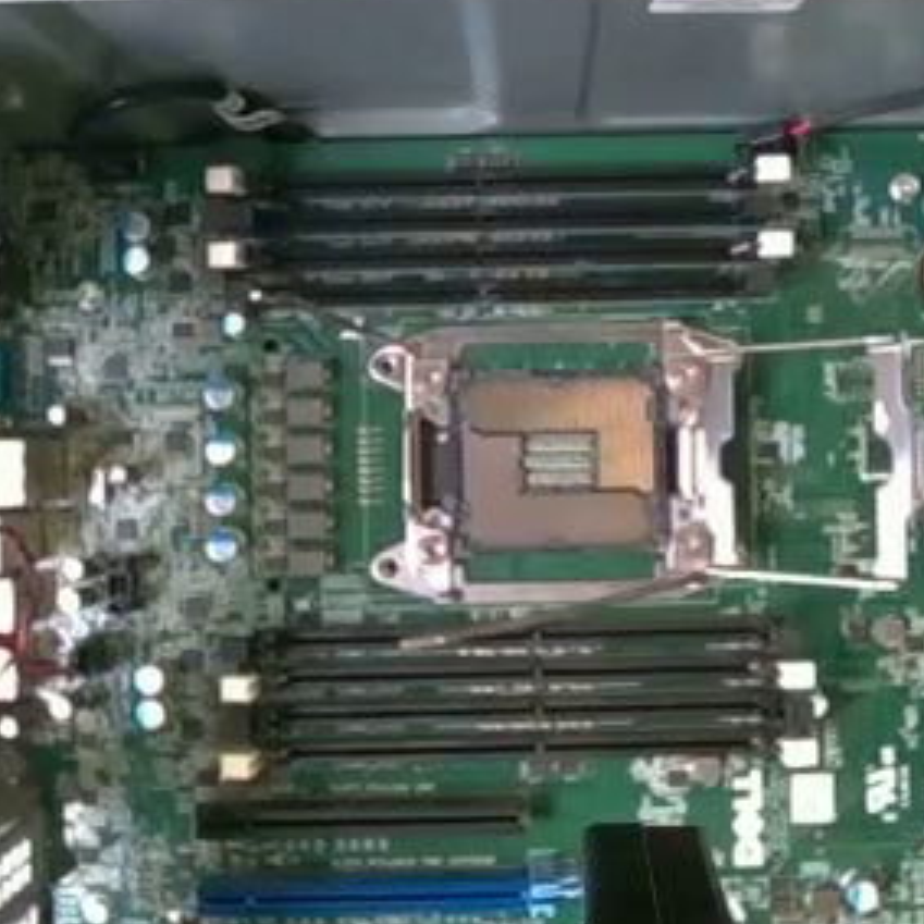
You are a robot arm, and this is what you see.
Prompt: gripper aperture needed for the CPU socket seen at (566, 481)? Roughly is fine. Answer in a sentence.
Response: In reality, the CPU socket seen at (566, 481) is 9 cm wide.

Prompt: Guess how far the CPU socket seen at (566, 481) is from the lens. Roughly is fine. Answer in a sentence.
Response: Relative to the camera, the CPU socket seen at (566, 481) sits at a depth of 36 cm.

